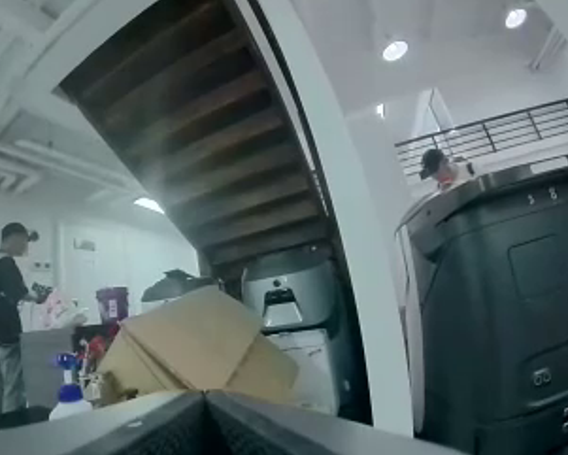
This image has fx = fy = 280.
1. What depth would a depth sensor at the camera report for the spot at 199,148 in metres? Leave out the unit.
2.04
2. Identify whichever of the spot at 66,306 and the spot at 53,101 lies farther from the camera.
spot at 53,101
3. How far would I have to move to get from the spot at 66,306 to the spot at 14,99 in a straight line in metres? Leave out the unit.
1.53
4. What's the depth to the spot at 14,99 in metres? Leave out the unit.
1.29
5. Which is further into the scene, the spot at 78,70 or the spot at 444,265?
spot at 78,70
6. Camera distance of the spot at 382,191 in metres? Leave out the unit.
1.97
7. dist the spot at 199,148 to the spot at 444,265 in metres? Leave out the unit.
1.80
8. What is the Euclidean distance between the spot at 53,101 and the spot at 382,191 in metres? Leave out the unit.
2.36
